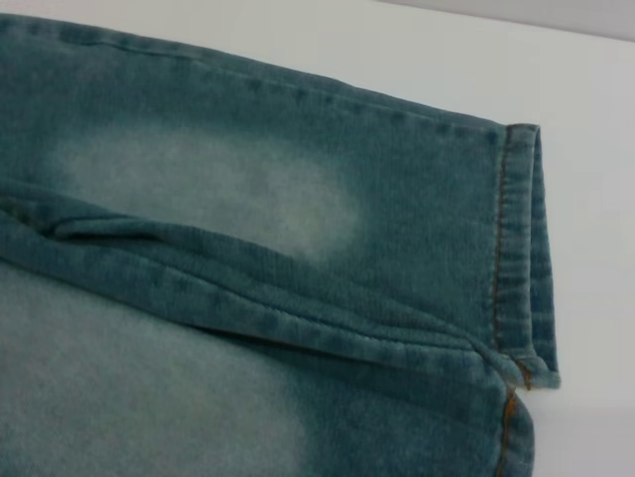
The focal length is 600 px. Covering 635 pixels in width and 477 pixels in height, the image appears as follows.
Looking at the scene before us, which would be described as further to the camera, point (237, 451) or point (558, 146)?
point (558, 146)

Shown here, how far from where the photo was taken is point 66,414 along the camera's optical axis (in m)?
0.240

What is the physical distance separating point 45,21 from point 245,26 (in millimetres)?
128

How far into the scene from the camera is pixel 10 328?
0.255 m

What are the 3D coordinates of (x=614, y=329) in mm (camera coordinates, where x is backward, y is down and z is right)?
(-281, 41, 134)

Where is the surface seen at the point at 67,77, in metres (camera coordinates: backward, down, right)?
(-0.362, -0.097, -0.153)

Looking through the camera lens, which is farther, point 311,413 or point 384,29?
point 384,29

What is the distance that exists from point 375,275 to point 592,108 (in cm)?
18.9

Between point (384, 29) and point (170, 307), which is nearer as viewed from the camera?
point (170, 307)

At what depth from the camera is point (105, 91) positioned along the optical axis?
356 mm

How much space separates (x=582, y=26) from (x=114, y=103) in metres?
0.318

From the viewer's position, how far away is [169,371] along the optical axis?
0.251m

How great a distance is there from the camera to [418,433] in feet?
0.786

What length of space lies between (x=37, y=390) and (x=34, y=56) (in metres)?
0.223

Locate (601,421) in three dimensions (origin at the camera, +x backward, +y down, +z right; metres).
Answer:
(-0.254, 0.076, 0.116)

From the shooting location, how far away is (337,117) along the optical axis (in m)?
0.350

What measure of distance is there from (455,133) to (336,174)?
7.5cm

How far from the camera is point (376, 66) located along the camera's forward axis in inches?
15.26

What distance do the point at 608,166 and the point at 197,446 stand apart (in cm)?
26.4

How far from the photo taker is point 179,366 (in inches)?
9.92

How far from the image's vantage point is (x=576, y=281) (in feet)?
0.968
